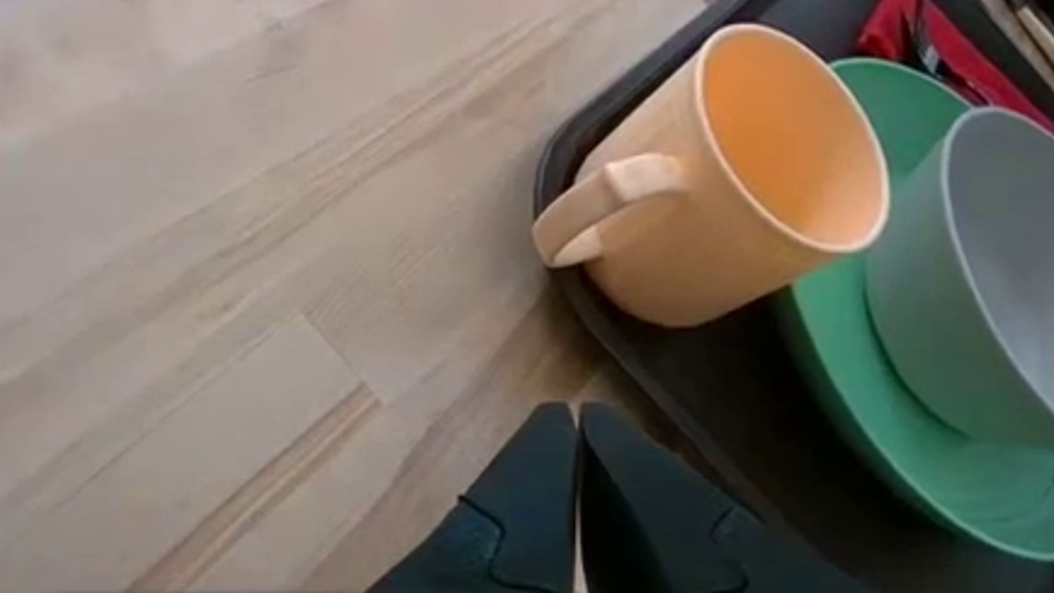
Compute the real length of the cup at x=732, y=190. I make the cup at x=732, y=190 about 12 cm.
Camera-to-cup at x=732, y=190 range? The depth is 24 cm.
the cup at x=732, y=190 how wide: About 8 cm across.
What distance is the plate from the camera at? 37 cm or so.
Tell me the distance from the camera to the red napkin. That's 49 cm.
